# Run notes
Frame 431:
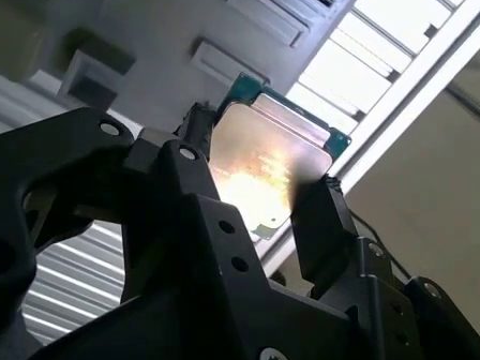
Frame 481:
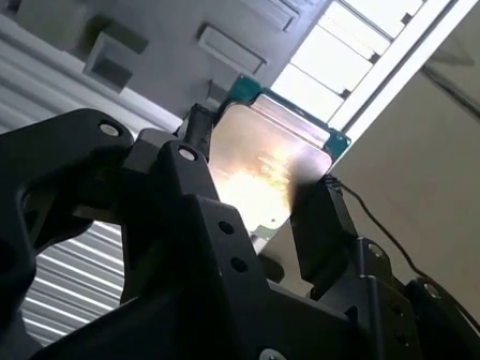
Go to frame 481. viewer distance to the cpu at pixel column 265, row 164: 14.4 cm
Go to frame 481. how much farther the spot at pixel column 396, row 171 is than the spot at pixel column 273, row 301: 129.4 cm
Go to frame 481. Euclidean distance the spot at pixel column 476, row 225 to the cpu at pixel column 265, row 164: 158.6 cm
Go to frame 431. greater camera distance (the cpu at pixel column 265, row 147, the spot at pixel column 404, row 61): the spot at pixel column 404, row 61
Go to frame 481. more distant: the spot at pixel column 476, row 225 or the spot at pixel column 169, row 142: the spot at pixel column 476, row 225
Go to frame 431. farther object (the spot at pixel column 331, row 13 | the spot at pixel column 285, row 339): the spot at pixel column 331, row 13
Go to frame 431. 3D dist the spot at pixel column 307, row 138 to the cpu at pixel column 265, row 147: 1.4 cm
